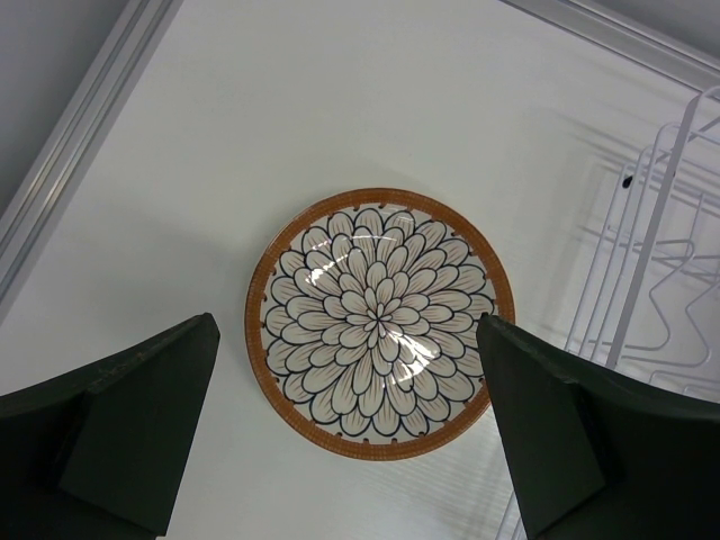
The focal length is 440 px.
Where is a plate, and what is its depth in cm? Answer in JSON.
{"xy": [371, 291], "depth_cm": 35.4}
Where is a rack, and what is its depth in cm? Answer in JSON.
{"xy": [648, 306], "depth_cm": 38.2}
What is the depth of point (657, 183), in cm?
39.6
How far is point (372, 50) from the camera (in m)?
0.392
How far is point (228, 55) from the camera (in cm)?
38.2
